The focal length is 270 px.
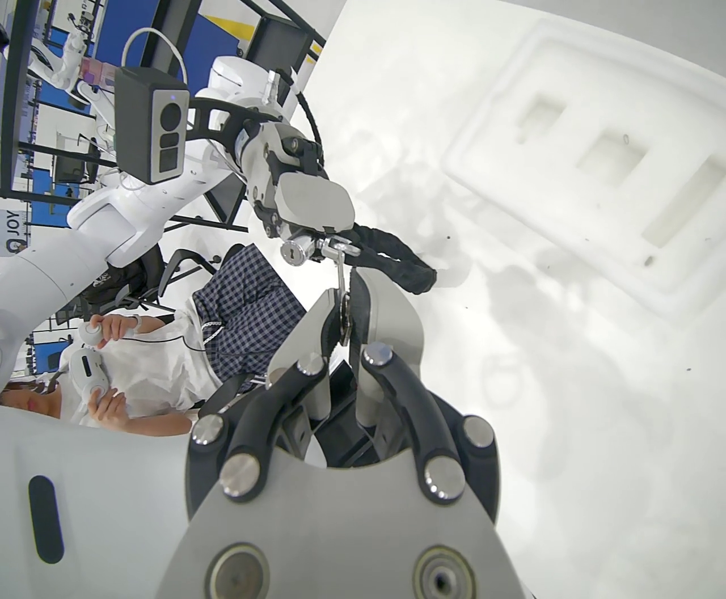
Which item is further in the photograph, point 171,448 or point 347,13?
point 347,13

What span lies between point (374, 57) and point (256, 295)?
2.261 ft

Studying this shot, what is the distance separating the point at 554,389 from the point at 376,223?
0.36 metres

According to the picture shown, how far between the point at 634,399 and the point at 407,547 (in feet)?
1.29

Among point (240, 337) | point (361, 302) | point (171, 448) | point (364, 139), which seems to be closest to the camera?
point (361, 302)

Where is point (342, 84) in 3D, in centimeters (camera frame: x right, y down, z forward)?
(-2.3, -39.8, 51.5)

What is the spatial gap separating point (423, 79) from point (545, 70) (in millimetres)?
183

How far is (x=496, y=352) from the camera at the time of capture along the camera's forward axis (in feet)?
1.22

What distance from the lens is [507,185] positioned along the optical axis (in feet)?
1.07

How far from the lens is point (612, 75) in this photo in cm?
25.9

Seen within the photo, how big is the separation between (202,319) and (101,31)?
1.70 metres

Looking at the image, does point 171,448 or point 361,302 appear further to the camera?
point 171,448

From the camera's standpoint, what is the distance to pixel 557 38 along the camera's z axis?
0.29 m

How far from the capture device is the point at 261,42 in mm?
1010

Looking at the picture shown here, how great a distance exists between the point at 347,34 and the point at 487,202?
0.45m

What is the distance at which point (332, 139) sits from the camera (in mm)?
535

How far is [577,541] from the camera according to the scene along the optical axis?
1.005ft

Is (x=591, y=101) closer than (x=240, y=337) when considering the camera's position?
Yes

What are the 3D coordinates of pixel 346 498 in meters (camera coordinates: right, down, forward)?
(-0.002, 0.045, 0.056)

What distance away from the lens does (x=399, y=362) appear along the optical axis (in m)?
0.08

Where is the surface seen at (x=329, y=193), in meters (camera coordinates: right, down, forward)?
(-0.019, -0.069, 0.197)

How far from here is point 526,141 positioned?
1.037ft

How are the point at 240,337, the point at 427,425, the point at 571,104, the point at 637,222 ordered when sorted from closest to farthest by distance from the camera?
the point at 427,425
the point at 637,222
the point at 571,104
the point at 240,337
